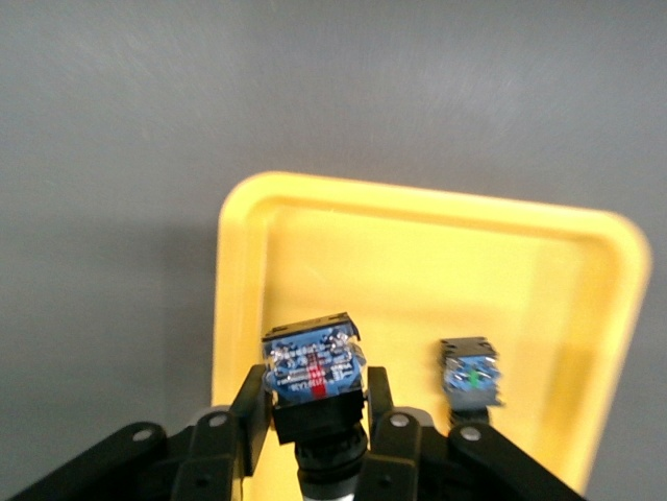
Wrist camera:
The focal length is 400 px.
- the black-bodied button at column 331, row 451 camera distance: 5.7 inches
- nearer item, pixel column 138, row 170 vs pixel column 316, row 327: Pixel column 316, row 327
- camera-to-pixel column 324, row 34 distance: 10.0 inches
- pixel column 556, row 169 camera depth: 10.4 inches
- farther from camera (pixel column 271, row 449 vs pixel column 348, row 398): Pixel column 271, row 449
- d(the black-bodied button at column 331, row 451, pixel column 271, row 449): 8.1 inches
